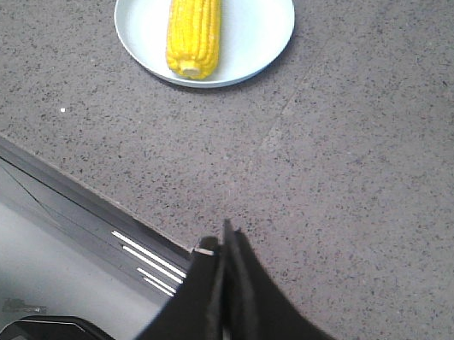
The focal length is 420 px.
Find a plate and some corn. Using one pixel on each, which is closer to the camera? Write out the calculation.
Plate: pixel (257, 20), depth ≈ 45.3 cm
Corn: pixel (195, 12), depth ≈ 39.4 cm
Comparison: 39.4 < 45.3
Answer: corn
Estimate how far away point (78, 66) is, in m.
0.421
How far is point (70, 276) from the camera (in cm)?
114.9
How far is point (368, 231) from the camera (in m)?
0.350
